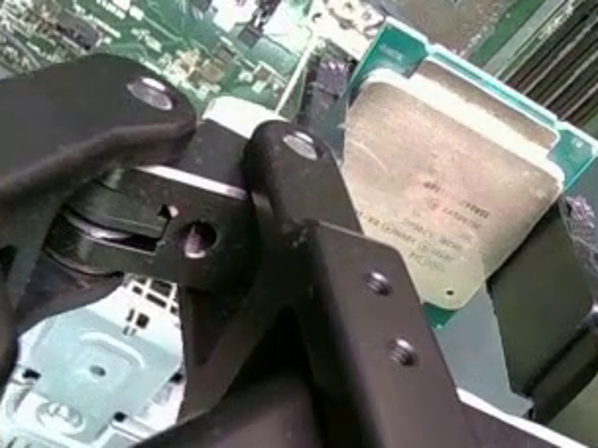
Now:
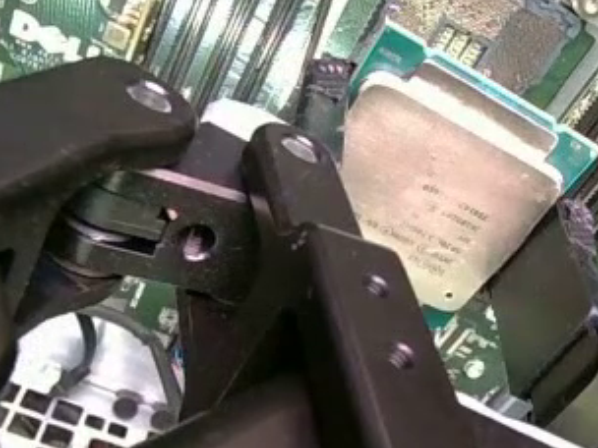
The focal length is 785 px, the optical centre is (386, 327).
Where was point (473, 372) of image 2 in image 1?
hidden
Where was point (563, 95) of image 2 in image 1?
[541, 12]
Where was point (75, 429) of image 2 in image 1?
hidden
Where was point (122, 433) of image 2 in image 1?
hidden
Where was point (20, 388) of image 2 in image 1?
hidden
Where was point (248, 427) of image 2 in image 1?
on the gripper
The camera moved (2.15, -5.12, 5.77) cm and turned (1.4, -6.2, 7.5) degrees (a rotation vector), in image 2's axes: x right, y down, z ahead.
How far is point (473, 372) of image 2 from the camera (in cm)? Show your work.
Match in image 1: hidden, so can't triangulate
Depth by eye ~ 30.4 cm
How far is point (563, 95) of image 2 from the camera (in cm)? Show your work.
Match in image 1: (541, 12)
Lens distortion: small
With the camera's turn undone = (541, 12) rotated by (-1.4, 6.2, -7.5) degrees = (587, 3)
Shift in y = 3 - 95 = -92 px
Pixels from centre = 3 - 327 = -324 px
Depth = (focal length * move down - pixels from centre * move ahead) / shift = (785 * (-5.12) - (-324) * 5.77) / (-92) = (-4019.2 - (-1869.48)) / (-92) = -2149.72 / (-92) = 23.4 cm
